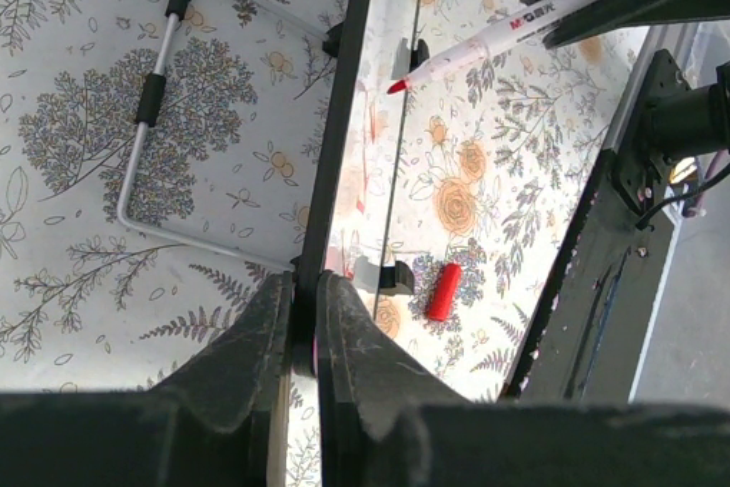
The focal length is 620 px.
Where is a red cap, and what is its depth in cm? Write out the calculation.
Location: (450, 277)
Edge pixels: (434, 320), (455, 264)
Size in pixels = √((455 - 434)² + (320 - 264)²) = 60 px
Physical size ≈ 4.1 cm
Depth = focal length · physical size / size in pixels = 620 · 4.1 / 60 = 42.4 cm
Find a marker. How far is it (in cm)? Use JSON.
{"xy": [526, 23], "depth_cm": 20.2}
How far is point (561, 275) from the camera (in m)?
0.493
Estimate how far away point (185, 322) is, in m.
0.308
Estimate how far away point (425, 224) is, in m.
0.416
